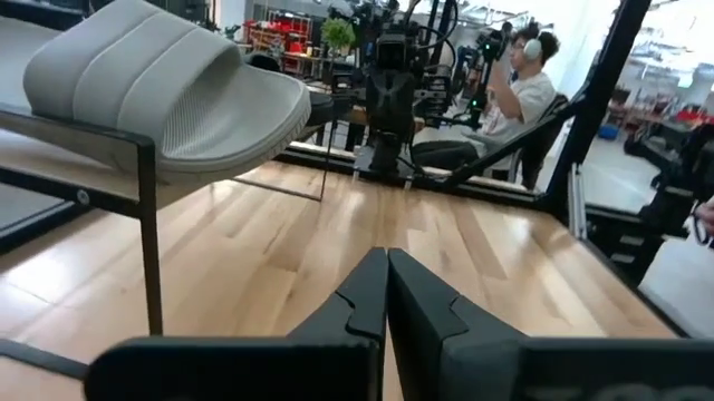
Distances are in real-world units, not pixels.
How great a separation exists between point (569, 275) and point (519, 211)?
0.238 meters

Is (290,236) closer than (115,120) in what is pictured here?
No

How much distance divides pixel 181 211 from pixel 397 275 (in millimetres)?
484

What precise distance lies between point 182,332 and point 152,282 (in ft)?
0.396

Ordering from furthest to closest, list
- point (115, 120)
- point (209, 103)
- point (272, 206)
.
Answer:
point (272, 206), point (209, 103), point (115, 120)

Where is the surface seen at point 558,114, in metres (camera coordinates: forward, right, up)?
(0.693, 0.385, 0.173)

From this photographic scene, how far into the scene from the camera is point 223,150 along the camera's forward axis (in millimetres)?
213

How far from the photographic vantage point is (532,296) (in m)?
0.449

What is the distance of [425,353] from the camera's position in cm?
6.8

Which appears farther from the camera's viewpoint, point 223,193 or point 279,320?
point 223,193

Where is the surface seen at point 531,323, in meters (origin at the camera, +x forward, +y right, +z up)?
(0.399, 0.192, -0.134)

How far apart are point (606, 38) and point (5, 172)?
2.680 ft

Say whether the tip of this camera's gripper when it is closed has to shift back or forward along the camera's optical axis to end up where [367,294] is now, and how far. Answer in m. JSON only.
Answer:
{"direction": "back", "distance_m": 0.037}

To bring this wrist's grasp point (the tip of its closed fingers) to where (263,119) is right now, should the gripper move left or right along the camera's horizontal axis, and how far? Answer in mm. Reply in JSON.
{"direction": "left", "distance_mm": 70}

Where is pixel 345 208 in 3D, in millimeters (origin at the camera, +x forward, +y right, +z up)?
(601, -23, -9)

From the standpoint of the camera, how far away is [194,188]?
0.731ft

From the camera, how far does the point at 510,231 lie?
0.628 metres

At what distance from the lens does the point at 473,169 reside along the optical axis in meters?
0.749

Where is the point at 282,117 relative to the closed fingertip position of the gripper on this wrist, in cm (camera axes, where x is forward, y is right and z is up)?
(11.6, -5.8, 7.3)

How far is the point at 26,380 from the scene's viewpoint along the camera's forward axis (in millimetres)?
249

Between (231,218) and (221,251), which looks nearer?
(221,251)

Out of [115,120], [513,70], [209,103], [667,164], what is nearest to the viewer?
[115,120]

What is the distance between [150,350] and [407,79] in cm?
57.6

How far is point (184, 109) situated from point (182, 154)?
0.122 ft

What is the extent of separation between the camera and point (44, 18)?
329.1cm

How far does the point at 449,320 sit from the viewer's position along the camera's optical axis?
6.3 centimetres

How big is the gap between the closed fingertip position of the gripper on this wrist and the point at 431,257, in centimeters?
40.3
